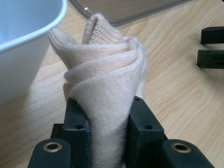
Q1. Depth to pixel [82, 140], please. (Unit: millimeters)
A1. 74

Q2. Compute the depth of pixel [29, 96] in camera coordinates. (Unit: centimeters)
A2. 17.2

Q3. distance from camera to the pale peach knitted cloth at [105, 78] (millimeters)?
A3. 83

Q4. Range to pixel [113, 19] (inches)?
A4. 10.9

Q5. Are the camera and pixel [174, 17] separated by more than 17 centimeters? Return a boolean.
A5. true

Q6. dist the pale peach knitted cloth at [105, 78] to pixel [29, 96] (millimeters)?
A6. 110

